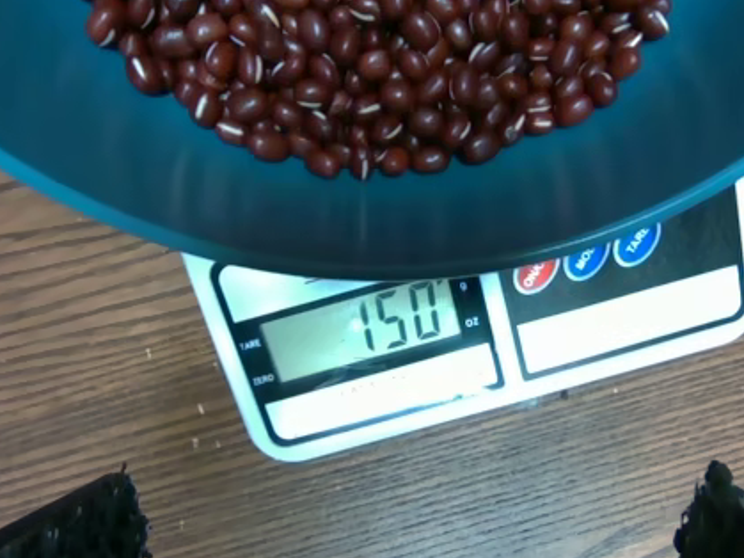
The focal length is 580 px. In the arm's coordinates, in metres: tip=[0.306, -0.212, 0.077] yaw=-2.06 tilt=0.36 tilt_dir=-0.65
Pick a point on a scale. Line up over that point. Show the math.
Scale: at (363, 359)
Spot straight below the gripper: (408, 399)
Error right in the picture ~ -0.013 m
Error up in the picture ~ 0.012 m
Picture right, in the arm's axes = (cos(yaw), sin(yaw)) = (cos(-2.06), sin(-2.06)) = (-0.470, -0.883)
Picture up, in the arm's axes = (-sin(yaw), cos(yaw)) = (0.883, -0.470)
Move = error right * picture right + error up * picture up = -0.013 * (-0.470, -0.883) + 0.012 * (0.883, -0.470) = (0.017, 0.006) m
New position = tip + move = (0.306, -0.212) + (0.017, 0.006) = (0.323, -0.206) m
Length of the move = sqrt(0.017**2 + 0.006**2) = 0.018 m
Lined up before the move (within 0.02 m)? 0.018 < 0.02, so yes
